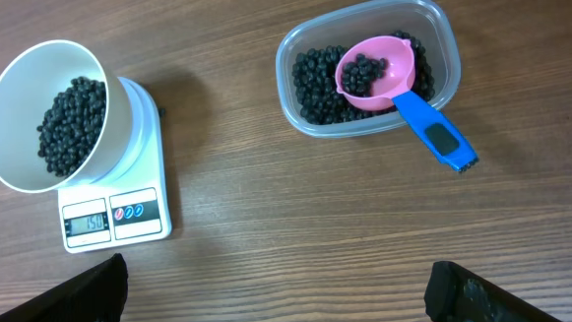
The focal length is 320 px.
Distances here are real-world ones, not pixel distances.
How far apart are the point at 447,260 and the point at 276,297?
0.182 metres

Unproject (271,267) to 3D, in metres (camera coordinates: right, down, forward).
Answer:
(-0.017, 0.119, 0.357)

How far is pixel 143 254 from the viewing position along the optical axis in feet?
1.298

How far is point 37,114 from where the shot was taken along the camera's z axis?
39.0 cm

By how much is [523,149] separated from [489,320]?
31.4 cm

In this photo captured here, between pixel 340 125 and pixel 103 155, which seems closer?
pixel 340 125

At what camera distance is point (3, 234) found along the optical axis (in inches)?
17.77

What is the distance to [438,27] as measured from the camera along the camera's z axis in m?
0.285

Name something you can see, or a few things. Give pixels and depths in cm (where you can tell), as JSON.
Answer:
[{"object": "pink scoop", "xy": [376, 72], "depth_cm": 32.8}, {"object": "clear plastic tub", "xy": [445, 43]}]

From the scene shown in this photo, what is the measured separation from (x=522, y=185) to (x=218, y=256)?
32.9cm

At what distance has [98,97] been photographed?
381 millimetres

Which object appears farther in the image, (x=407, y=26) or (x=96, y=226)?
(x=96, y=226)

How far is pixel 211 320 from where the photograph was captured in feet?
1.195

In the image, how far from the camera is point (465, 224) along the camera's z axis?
319 millimetres

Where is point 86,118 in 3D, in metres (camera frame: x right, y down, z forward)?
(-0.236, -0.050, 0.371)

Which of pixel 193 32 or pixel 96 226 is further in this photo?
pixel 193 32

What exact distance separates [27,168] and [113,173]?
0.095m

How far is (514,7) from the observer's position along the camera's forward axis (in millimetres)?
338
